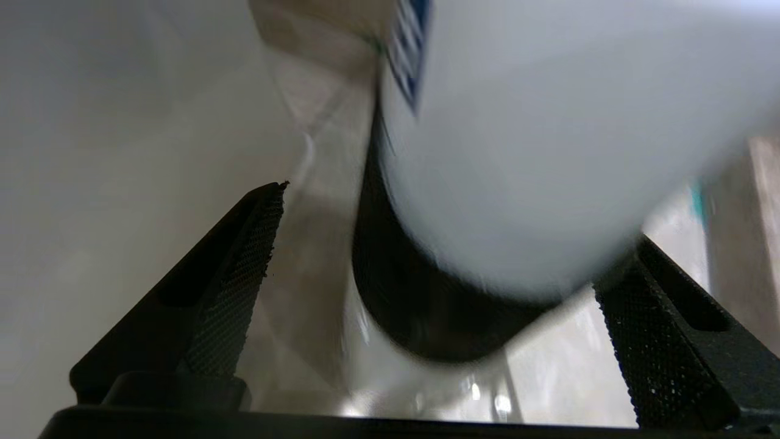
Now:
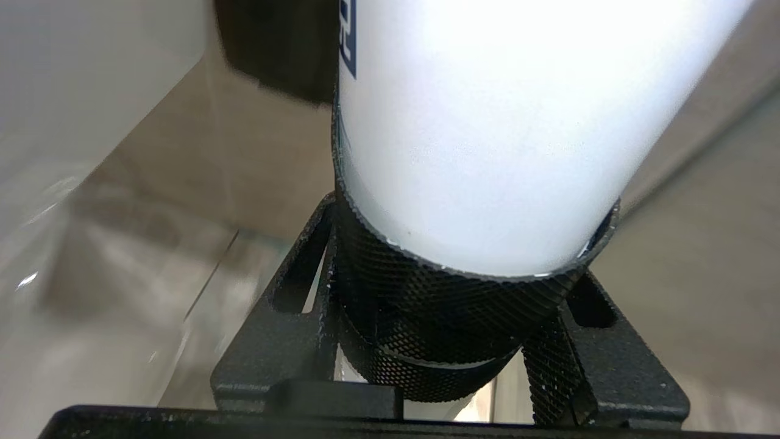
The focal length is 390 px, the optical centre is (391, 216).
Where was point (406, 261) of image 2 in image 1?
on the gripper
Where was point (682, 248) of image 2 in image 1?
out of view
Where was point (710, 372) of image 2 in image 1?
out of view
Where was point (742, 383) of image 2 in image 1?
out of view
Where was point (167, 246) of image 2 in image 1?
[282, 53]
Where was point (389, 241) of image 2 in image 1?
moved
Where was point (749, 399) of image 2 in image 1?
out of view
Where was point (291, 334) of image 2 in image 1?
on the gripper
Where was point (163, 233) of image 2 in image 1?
[278, 36]
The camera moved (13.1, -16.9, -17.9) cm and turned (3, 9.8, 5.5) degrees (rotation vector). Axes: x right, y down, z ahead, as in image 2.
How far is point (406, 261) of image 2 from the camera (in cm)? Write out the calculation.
Match in image 1: it moves with the camera, so can't triangulate
Depth ~ 6.0 cm
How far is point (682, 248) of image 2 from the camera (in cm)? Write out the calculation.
Match in image 1: out of view, so can't triangulate
Depth ~ 34.6 cm
